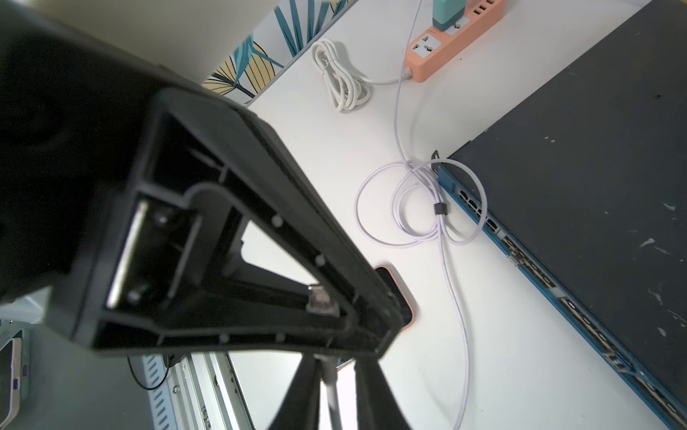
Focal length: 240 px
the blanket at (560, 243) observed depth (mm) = Not in view
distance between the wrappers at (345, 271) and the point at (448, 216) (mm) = Wrappers not found
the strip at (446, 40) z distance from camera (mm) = 360
